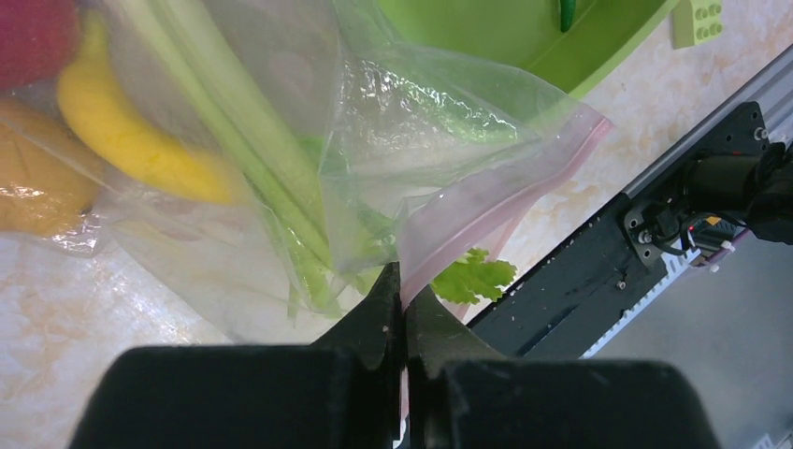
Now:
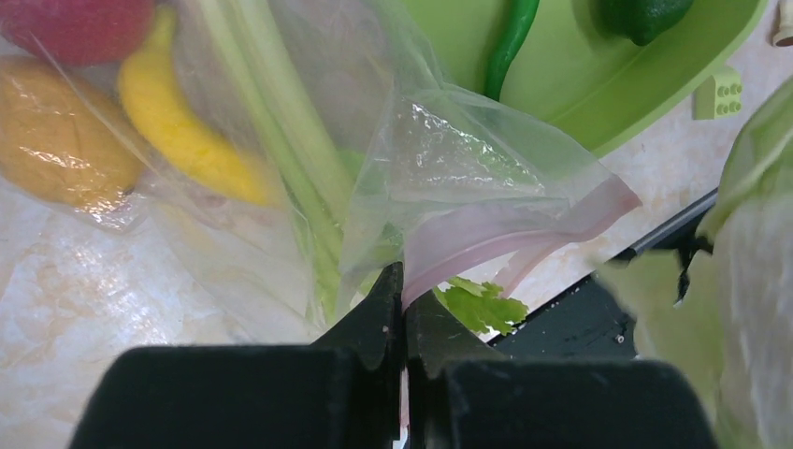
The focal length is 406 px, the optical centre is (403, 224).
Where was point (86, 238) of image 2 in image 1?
[61, 261]
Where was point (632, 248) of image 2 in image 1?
[624, 192]
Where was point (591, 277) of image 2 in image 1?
[584, 227]
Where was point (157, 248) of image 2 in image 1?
[135, 261]
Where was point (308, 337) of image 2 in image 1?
[303, 327]
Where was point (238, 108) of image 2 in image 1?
[189, 108]
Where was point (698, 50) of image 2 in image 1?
out of view
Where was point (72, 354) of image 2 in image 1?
[72, 377]
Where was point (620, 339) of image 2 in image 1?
[622, 285]
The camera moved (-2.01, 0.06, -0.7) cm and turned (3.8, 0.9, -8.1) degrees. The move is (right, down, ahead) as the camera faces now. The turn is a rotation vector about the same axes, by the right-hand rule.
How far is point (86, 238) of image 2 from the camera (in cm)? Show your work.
Match in image 1: (61, 261)
Lens distortion: small
Corrected for the turn = (61, 261) rotated by (-3.8, -0.9, 8.1) degrees = (45, 239)
Shift in x = 45 - 86 = -41 px
Pixels from centre = 45 - 403 = -358 px
Depth = (focal length * move right - pixels from centre * move ahead) / shift = (406 * (-2.01) - (-358) * (-0.7)) / (-41) = (-816.06 - 250.6) / (-41) = -1066.66 / (-41) = 26.0 cm
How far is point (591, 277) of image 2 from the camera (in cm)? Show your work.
Match in image 1: (584, 227)
Lens distortion: small
Corrected for the turn = (584, 227) rotated by (-3.8, -0.9, 8.1) degrees = (573, 279)
Shift in x = 573 - 591 = -18 px
Pixels from centre = 573 - 403 = 170 px
Depth = (focal length * move right - pixels from centre * move ahead) / shift = (406 * (-2.01) - 170 * (-0.7)) / (-18) = (-816.06 - (-119)) / (-18) = -697.06 / (-18) = 38.7 cm
